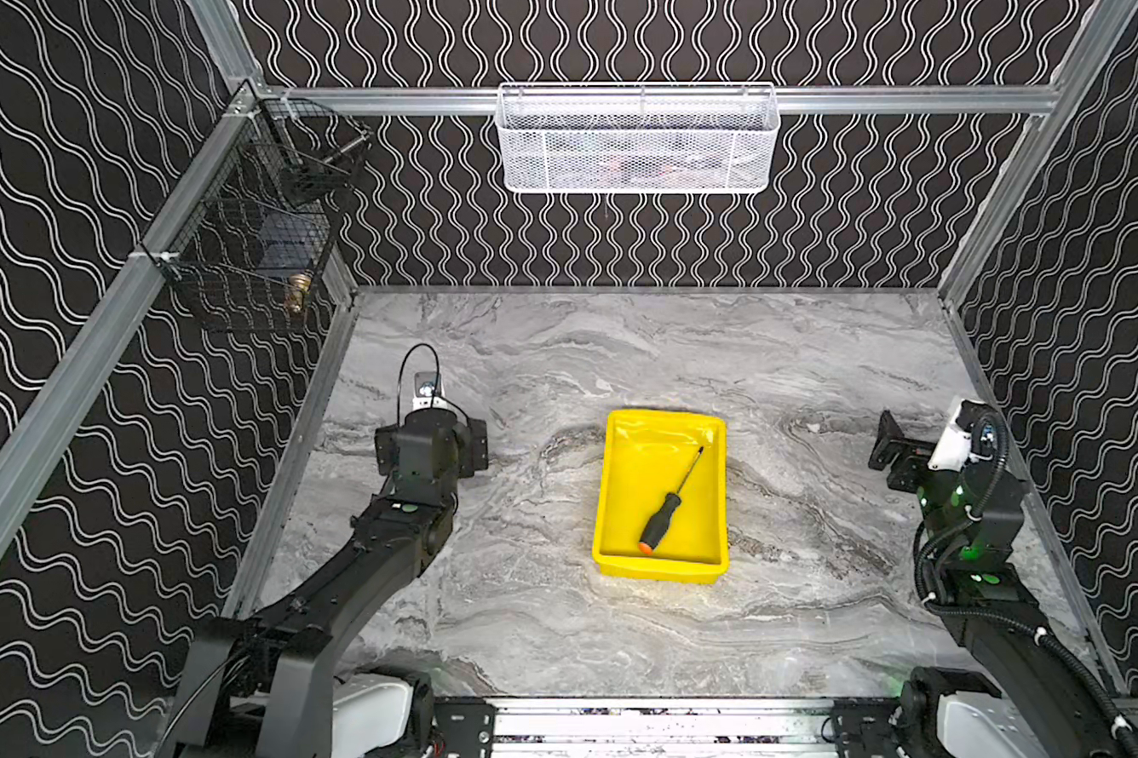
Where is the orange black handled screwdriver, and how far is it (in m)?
(653, 531), 0.894 m
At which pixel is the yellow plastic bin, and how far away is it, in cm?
(647, 456), 100.5 cm
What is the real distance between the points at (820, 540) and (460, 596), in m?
0.515
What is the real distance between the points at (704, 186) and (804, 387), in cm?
39.3
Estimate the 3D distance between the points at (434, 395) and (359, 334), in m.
0.486
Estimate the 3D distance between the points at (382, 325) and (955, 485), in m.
0.959
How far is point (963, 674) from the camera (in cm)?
68.3
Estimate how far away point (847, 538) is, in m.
0.919
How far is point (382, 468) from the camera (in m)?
0.827
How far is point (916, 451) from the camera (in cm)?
74.2
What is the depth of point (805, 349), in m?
1.142
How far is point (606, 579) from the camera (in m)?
0.880
